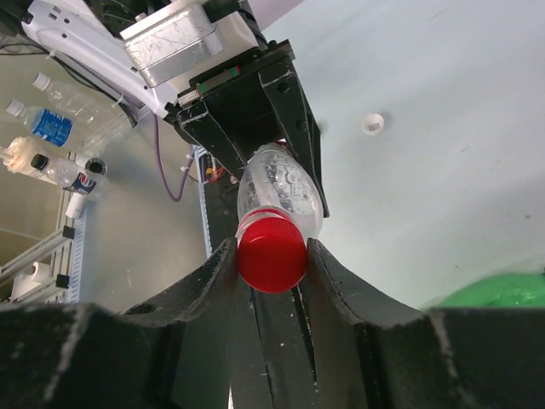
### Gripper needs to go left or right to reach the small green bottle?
Going by the photo, right.

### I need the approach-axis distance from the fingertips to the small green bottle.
4.7cm more.

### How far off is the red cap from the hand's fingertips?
Roughly 1.1cm.

